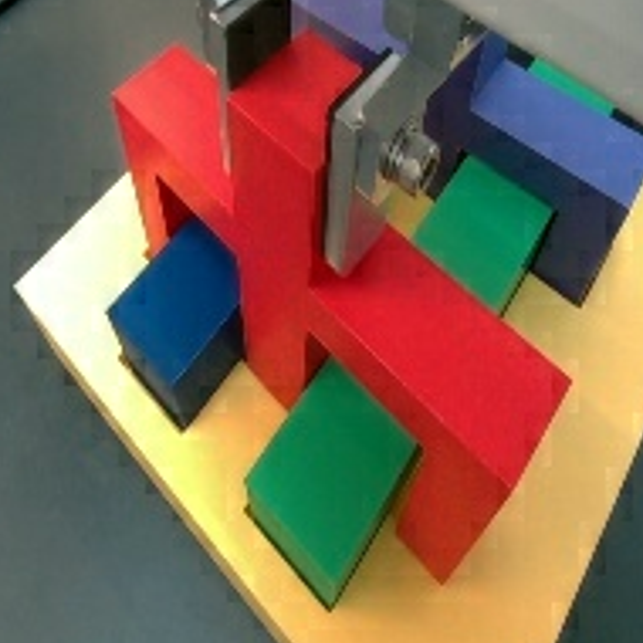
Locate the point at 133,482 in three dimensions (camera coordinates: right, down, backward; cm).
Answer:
(-9.0, 5.8, -24.7)

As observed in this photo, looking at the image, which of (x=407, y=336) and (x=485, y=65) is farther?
(x=485, y=65)

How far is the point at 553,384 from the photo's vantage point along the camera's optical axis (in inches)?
5.57

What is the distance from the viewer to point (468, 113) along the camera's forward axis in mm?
214

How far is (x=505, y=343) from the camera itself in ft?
0.479

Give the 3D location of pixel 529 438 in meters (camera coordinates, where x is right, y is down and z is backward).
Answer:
(0.051, 0.021, -0.135)

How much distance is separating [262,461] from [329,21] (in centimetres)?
15.0

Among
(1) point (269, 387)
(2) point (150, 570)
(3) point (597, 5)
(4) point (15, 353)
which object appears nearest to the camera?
(3) point (597, 5)

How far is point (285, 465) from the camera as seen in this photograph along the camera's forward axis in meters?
0.167

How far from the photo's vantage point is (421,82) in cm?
11.7

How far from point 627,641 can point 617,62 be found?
22.1cm

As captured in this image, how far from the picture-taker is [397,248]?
157 mm

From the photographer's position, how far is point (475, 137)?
0.218 m

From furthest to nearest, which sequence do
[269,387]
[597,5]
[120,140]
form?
[120,140] > [269,387] > [597,5]

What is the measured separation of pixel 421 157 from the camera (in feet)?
0.383

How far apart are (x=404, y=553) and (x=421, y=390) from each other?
66 mm

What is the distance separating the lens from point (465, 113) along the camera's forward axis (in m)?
0.215

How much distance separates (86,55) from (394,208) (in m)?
0.261

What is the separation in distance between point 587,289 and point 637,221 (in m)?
0.045

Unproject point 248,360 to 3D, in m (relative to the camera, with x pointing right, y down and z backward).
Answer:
(-0.029, 0.011, -0.208)

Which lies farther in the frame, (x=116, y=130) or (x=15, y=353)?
(x=116, y=130)

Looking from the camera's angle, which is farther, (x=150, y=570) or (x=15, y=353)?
(x=15, y=353)

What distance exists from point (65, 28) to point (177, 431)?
0.302 meters
